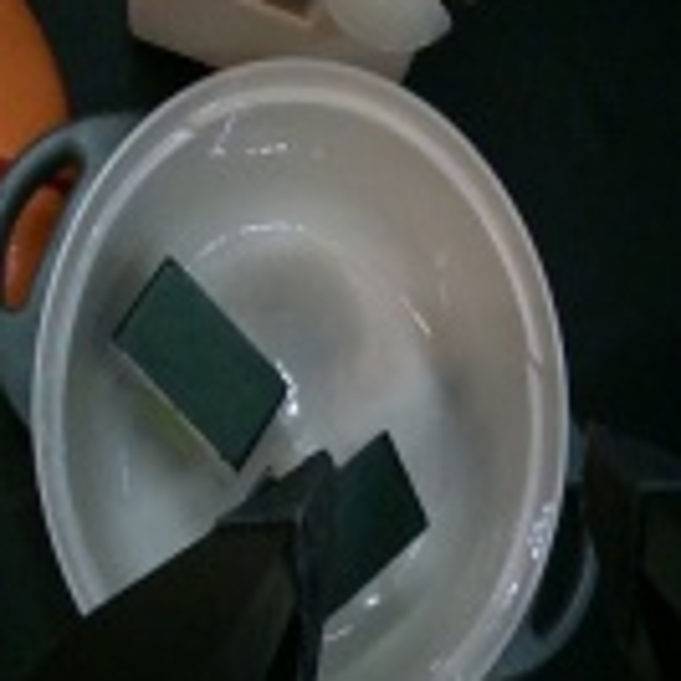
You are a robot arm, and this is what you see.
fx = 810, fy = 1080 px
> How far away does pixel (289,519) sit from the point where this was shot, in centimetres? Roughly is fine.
roughly 12 centimetres
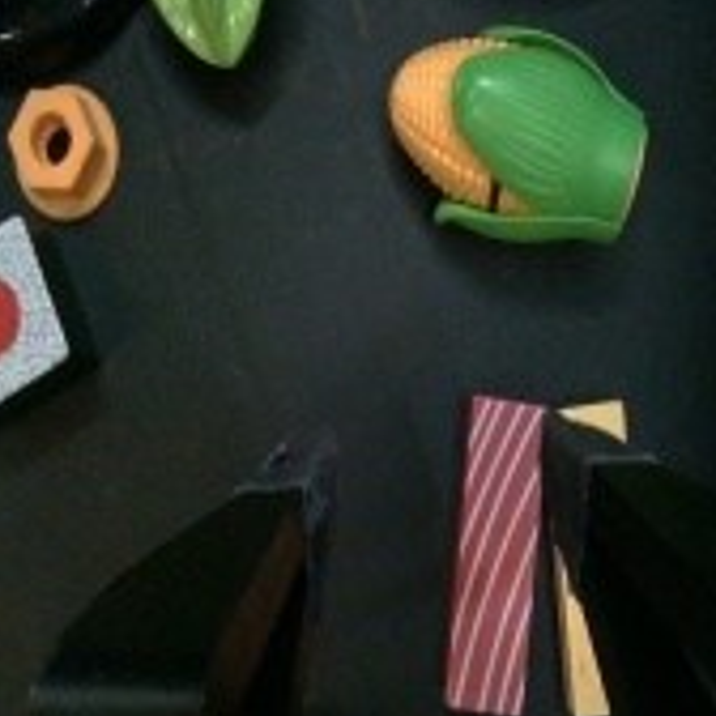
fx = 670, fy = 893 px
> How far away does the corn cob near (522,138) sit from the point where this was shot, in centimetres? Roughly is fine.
roughly 19 centimetres
